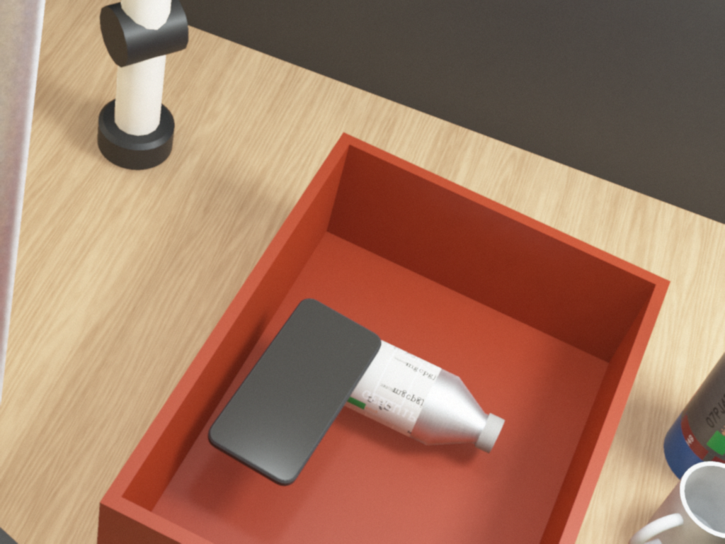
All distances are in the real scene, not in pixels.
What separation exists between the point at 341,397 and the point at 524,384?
0.198 m

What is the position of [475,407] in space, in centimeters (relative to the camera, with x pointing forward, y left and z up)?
(106.2, -9.0, -10.9)

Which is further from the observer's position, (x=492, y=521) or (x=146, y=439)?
(x=492, y=521)

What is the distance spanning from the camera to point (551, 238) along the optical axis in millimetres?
1097

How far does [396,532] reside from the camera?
1.034 metres

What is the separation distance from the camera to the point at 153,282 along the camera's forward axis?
44.88 inches

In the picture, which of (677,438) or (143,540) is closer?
(143,540)

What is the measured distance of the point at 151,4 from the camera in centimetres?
107.3

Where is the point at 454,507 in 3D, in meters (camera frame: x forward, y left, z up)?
(1.058, -0.074, -0.188)

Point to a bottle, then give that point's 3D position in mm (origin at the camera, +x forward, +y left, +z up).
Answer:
[422, 401], at (1046, -47, -103)

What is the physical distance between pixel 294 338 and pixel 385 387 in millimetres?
82

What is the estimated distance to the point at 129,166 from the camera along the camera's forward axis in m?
1.203

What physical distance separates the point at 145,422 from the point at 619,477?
1.295 ft

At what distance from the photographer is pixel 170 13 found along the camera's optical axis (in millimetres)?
1103

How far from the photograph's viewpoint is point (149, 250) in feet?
3.805

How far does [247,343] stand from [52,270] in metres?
0.188

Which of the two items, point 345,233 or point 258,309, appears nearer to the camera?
point 258,309

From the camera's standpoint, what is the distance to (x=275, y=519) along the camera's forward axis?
102.1 cm
